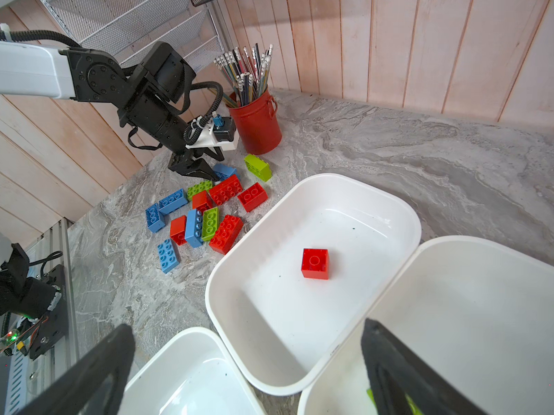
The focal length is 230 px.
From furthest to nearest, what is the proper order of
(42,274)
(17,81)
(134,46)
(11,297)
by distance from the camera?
1. (134,46)
2. (42,274)
3. (11,297)
4. (17,81)

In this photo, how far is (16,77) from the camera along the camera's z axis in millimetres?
238

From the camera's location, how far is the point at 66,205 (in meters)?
0.630

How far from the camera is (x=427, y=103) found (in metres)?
0.487

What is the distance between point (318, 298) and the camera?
31.0 centimetres

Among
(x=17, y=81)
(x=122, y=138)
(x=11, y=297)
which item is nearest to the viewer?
(x=17, y=81)

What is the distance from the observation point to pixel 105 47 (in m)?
0.511

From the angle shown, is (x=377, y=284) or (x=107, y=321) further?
(x=107, y=321)

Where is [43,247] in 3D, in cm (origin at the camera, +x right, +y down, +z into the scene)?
(-65.8, 10.7, 57.1)

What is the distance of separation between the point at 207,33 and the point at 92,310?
2.451 ft

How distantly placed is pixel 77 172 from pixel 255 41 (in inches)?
25.45

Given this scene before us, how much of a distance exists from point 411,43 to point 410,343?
1.477ft

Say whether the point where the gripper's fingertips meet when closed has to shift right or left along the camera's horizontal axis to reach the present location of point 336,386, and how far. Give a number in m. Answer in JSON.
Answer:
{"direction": "right", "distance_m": 0.071}

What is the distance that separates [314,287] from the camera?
1.052 feet

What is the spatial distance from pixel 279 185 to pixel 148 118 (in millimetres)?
255

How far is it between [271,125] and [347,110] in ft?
0.568

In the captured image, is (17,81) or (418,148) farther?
(418,148)

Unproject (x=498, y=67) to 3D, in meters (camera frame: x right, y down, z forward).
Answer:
(0.323, -0.195, 0.391)

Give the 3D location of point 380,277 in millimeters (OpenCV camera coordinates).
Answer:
(123, 80, 307)

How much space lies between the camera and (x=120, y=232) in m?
0.510

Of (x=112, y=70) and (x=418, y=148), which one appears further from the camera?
(x=418, y=148)

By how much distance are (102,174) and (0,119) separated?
0.249 meters

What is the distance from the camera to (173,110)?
0.368 metres

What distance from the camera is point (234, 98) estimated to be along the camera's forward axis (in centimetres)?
50.0

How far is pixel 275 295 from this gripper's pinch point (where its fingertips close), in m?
0.242

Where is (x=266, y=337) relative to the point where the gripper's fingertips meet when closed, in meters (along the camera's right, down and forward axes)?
(-0.002, 0.105, 0.202)

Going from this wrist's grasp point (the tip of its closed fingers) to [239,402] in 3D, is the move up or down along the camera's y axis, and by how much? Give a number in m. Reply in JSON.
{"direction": "down", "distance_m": 0.160}
